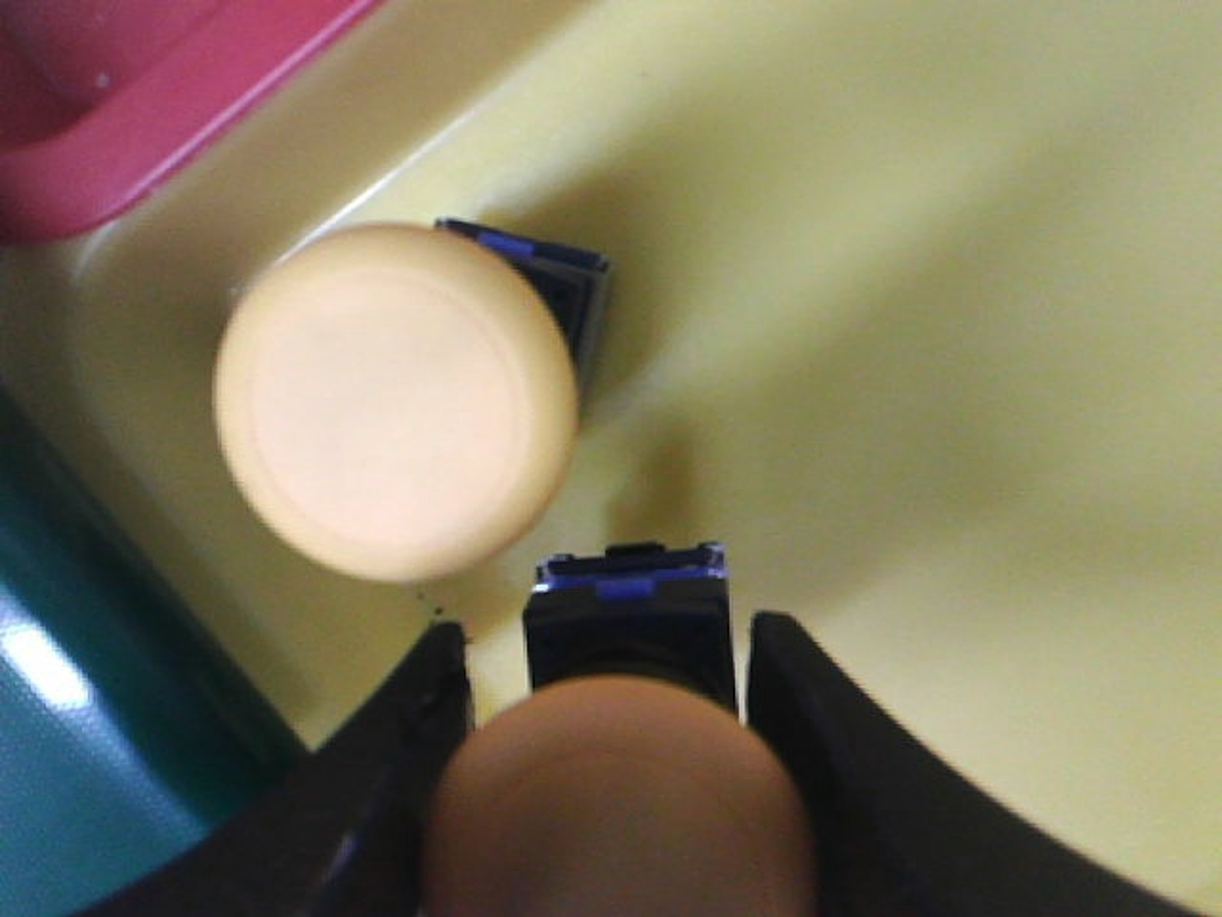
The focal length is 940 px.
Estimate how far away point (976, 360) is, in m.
0.169
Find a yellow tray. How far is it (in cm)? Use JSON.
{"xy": [909, 362], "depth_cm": 17.0}
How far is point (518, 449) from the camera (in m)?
0.098
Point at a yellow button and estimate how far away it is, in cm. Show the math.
Pixel: (396, 392)
Opposite edges: (214, 403), (575, 403)
Size in pixels = 575 − 214 = 361 px
Physical size ≈ 3.9 cm
Distance from the camera = focal length × physical size / size in pixels = 940 × 3.9 / 361 = 10.2 cm
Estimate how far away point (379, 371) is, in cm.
9.7
